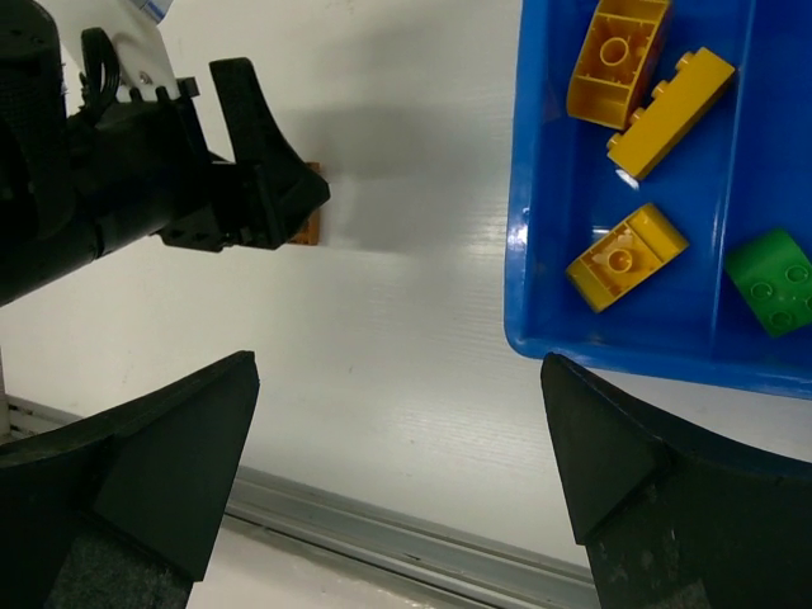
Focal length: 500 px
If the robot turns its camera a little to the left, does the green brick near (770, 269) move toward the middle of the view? No.
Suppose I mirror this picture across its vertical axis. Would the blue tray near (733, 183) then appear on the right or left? Left.
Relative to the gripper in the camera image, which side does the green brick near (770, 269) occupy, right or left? Right.
